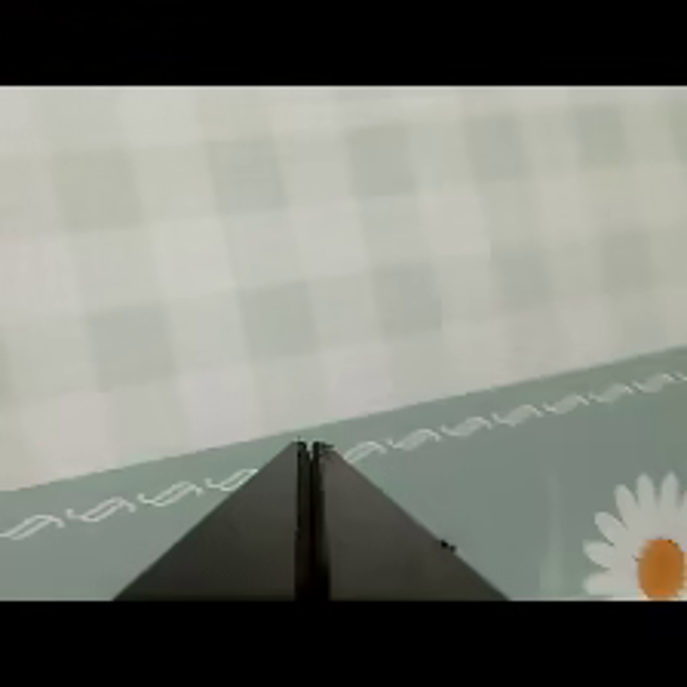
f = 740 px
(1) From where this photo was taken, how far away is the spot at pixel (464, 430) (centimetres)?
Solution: 41.8
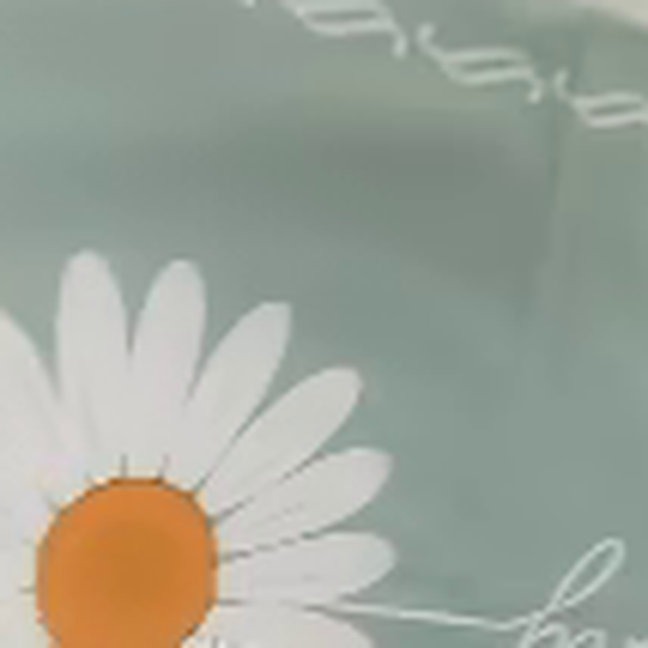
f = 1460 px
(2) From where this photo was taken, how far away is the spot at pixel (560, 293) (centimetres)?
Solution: 32.1
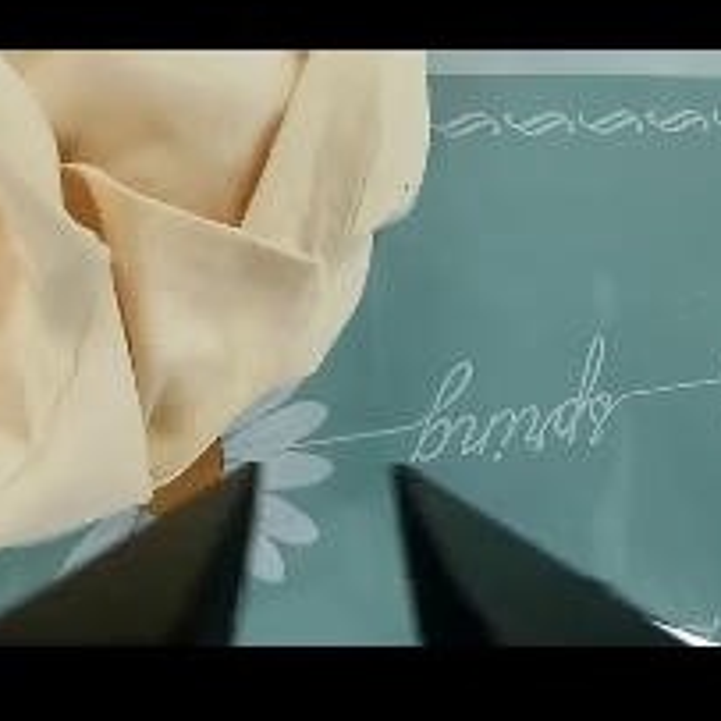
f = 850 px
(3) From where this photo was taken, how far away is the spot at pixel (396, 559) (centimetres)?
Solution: 32.9
